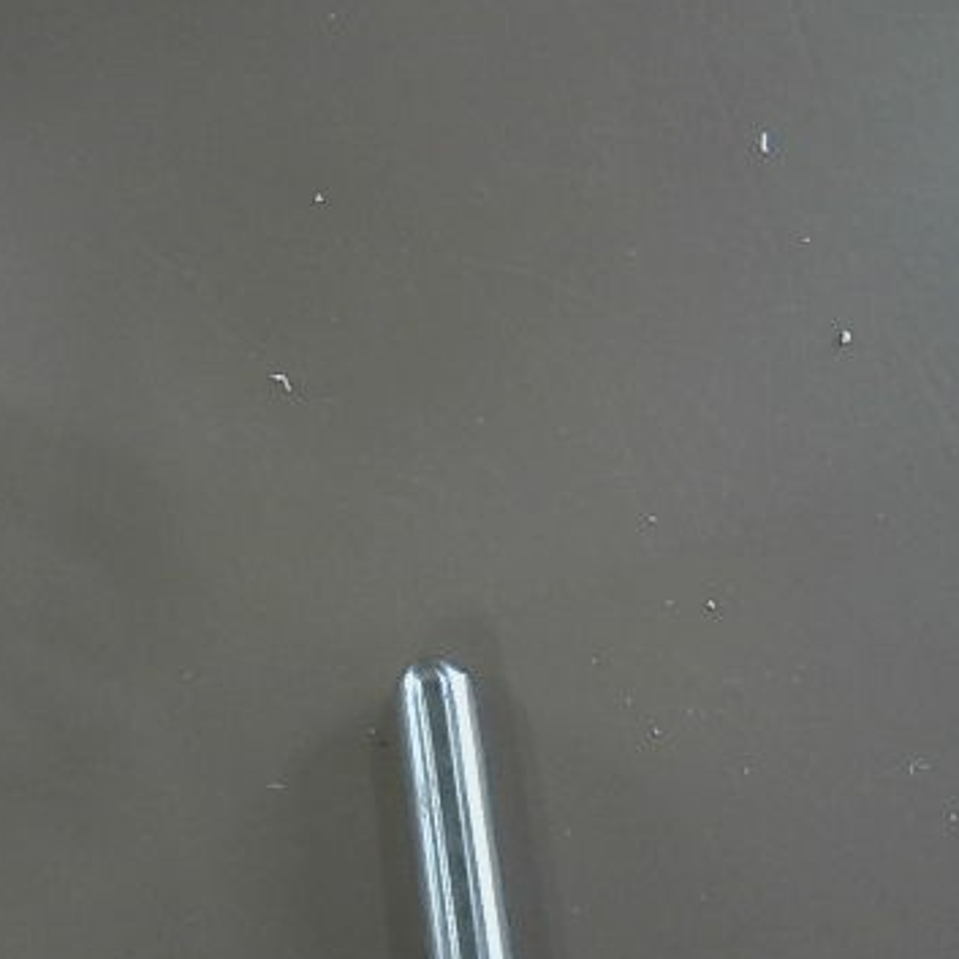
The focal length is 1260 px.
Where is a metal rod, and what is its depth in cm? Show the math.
Pixel: (441, 724)
Endpoints: (425, 909), (501, 899)
Size in the image = √((501 - 425)² + (909 - 899)²) = 77 px
True size ≈ 2.1 cm
Depth = focal length × true size / size in the image = 1260 × 2.1 / 77 = 34.4 cm
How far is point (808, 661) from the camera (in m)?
0.375
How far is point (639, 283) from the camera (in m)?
0.404
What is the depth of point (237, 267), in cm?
40.5
